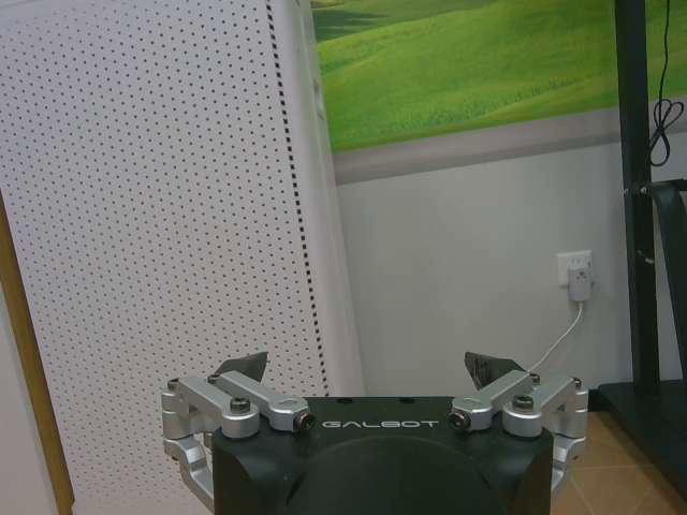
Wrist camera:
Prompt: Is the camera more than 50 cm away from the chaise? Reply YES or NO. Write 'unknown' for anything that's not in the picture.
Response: unknown

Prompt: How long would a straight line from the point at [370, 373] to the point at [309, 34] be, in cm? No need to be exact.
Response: 85 cm.

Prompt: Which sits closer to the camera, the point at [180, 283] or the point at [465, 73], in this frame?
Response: The point at [180, 283].

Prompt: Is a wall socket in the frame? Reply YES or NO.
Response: YES.

